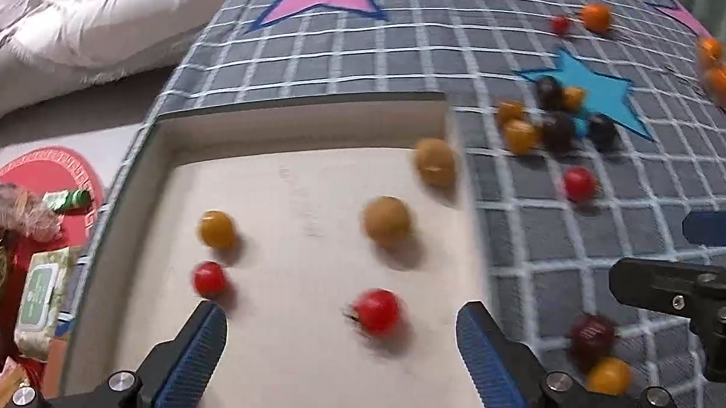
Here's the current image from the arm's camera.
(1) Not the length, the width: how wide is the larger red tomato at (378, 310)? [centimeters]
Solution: roughly 2.1 cm
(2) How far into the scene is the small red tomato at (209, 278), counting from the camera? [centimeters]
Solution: roughly 18.0 cm
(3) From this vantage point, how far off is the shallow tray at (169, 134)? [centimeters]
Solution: roughly 24.9 cm
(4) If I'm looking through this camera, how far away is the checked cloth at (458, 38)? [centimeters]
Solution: roughly 30.9 cm
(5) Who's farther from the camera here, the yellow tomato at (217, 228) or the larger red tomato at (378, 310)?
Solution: the yellow tomato
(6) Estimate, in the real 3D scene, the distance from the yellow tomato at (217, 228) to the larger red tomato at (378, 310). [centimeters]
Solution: roughly 10.0 cm
